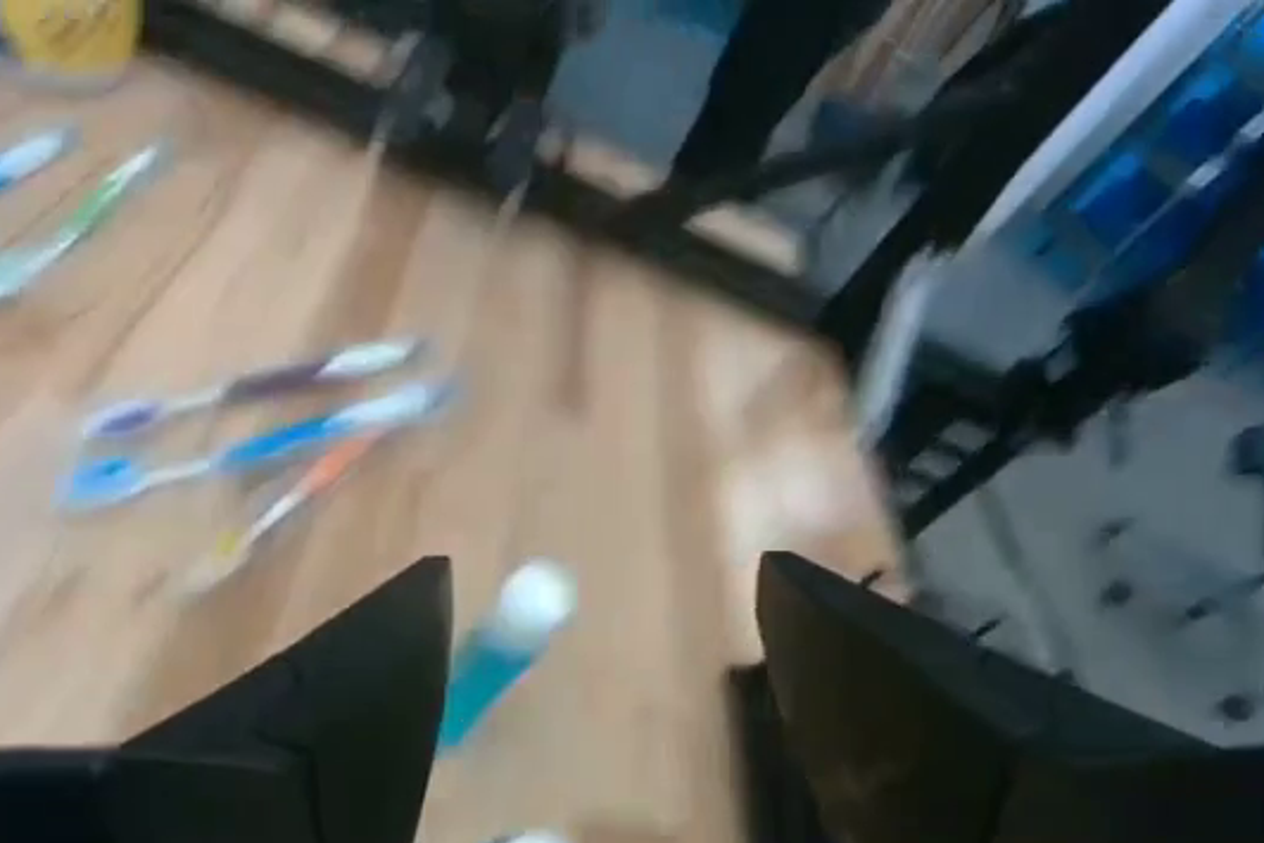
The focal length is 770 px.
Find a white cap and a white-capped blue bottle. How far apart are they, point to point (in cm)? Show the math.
White cap: at (535, 601), depth ≈ 24.6 cm
White-capped blue bottle: at (504, 642), depth ≈ 25.0 cm
Gap across the image ≈ 1.7 cm
Depth gap = 25.0 − 24.6 = 0.4 cm
Distance = √(gap across the image² + depth gap²) = √(1.7² + 0.4²) = 1.7 cm
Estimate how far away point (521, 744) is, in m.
0.31
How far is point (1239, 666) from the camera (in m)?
2.24
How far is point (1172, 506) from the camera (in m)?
2.84
